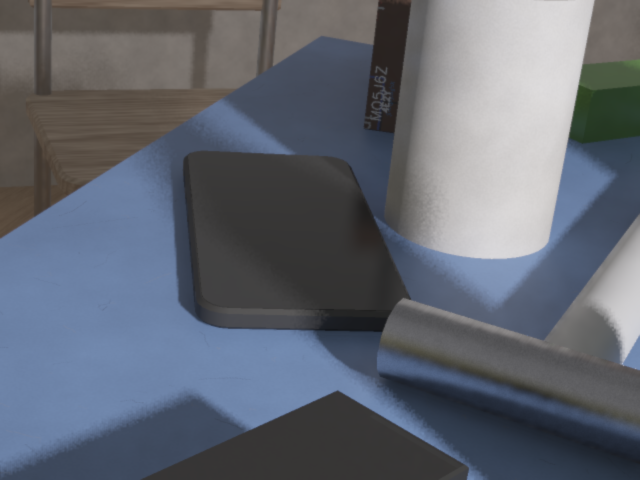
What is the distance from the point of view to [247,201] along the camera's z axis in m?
0.490

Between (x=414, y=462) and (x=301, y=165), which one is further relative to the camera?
(x=301, y=165)

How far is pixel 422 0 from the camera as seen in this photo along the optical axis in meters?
0.460

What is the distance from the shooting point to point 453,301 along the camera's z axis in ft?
1.446

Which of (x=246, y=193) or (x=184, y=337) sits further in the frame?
(x=246, y=193)

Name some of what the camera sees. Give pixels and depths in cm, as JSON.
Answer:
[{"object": "mug", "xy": [484, 123], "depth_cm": 45.7}]

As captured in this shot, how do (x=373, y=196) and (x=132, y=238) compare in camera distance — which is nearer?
(x=132, y=238)

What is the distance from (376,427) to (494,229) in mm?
206

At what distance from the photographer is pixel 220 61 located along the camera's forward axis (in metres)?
2.811

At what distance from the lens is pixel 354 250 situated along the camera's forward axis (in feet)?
1.491

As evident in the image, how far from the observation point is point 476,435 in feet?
1.171

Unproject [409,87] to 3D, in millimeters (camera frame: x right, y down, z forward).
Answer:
(36, -61, 475)

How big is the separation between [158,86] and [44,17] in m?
0.914

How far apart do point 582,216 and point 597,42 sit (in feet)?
9.032

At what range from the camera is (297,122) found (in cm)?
62.0

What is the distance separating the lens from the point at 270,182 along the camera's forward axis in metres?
0.512

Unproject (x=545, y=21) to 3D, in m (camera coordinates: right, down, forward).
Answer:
(0.085, -0.082, 0.443)
